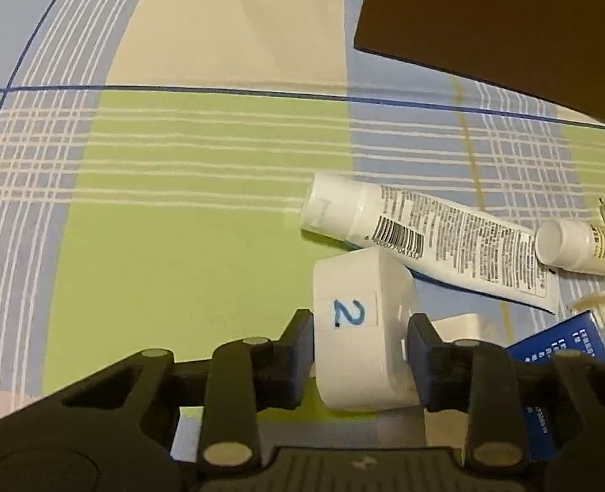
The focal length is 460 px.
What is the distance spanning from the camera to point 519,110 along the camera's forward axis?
0.883 feet

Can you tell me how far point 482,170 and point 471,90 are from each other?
0.202 feet

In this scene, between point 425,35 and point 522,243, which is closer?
point 522,243

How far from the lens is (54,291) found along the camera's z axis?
0.199 metres

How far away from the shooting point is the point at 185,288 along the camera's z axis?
8.13 inches

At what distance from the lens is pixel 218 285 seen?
20.9cm

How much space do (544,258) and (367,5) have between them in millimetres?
173

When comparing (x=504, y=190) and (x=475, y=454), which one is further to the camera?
(x=504, y=190)

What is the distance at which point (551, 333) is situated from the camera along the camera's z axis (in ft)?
0.466

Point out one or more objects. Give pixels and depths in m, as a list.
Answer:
- cloth (127, 157): 0.231 m
- white tube (437, 238): 0.212 m
- open brown box (561, 21): 0.212 m
- small white bottle (576, 243): 0.200 m

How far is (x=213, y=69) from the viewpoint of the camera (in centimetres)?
25.9

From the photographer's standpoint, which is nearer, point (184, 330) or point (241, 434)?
point (241, 434)

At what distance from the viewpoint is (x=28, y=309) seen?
0.636 feet

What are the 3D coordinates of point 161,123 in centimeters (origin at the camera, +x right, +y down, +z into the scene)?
(-7.9, -6.6, 24.1)

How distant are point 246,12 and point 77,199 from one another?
6.53 inches

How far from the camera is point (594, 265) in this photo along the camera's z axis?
20.4 cm

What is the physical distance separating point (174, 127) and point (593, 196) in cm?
25.5

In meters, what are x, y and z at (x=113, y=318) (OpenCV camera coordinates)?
(-0.087, 0.034, 0.198)
